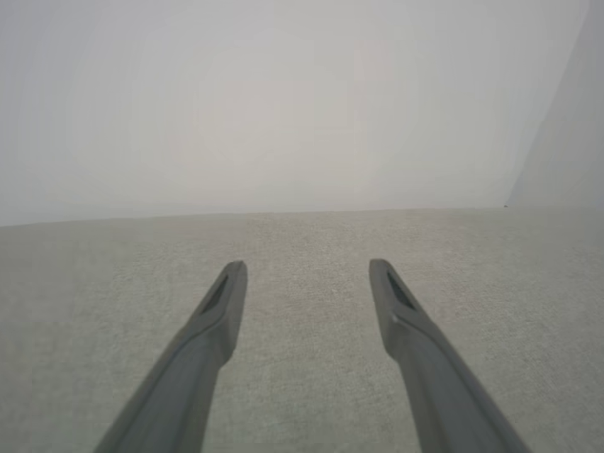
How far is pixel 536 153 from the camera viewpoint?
0.68 m

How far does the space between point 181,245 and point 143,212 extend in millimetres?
256

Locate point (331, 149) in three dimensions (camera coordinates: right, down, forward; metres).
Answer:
(0.054, -0.141, 0.549)

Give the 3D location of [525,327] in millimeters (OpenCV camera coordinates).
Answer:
(181, 82, 240)

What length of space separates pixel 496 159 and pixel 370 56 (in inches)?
15.10

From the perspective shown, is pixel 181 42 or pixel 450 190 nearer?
pixel 181 42

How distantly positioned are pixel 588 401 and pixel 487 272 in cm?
13.1

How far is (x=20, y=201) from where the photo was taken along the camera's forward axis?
474 mm

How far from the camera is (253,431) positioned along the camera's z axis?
0.553 feet

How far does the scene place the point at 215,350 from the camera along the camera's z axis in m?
0.08

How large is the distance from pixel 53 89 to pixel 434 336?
1.784ft

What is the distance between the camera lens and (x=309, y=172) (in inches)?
22.09

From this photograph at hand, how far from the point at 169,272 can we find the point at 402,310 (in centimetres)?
25.1

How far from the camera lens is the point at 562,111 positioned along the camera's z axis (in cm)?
62.5

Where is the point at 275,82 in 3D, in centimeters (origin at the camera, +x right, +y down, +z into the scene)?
(-4.1, -22.4, 46.7)

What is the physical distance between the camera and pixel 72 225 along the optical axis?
35.8 cm

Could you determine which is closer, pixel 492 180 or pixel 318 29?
pixel 318 29

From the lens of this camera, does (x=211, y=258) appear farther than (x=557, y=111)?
No

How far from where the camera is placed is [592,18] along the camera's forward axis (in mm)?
534

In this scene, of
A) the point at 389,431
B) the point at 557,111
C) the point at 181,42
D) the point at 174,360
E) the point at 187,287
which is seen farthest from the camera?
the point at 557,111

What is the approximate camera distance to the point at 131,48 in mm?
402

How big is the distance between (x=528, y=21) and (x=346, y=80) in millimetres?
357

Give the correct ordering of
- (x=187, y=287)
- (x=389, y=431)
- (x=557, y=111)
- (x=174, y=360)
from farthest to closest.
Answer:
(x=557, y=111) > (x=187, y=287) > (x=389, y=431) > (x=174, y=360)
